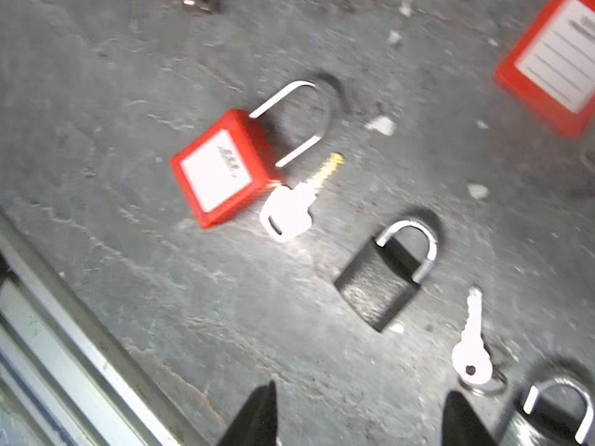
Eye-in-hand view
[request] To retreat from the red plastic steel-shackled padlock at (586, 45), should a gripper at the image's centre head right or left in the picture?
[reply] left
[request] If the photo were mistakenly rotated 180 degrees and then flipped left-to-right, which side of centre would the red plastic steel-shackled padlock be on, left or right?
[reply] right
